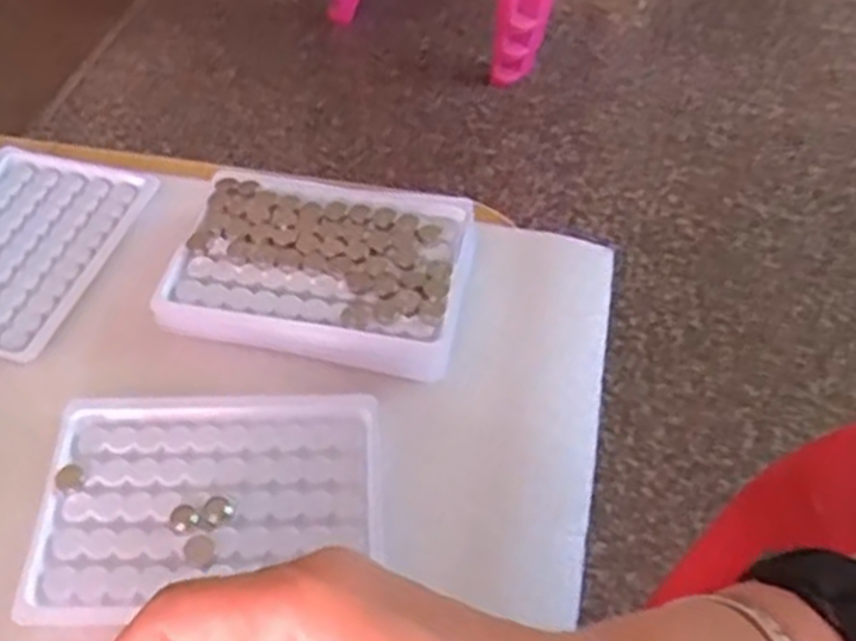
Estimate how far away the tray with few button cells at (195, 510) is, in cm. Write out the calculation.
Opposite edges: (36, 517), (379, 507)
True span ~ 13.1 cm
Span in the image = sqrt((379 - 36)**2 + (517 - 507)**2) = 343 px
Focal length ~ 940 px
Depth = focal length * true span / span in the image = 940 * 13.1 / 343 = 35.9 cm
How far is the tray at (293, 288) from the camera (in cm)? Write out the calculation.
Opposite edges: (177, 249), (460, 304)
True span ~ 13.1 cm
Span in the image = sqrt((460 - 177)**2 + (304 - 249)**2) = 288 px
Depth = focal length * true span / span in the image = 940 * 13.1 / 288 = 42.8 cm
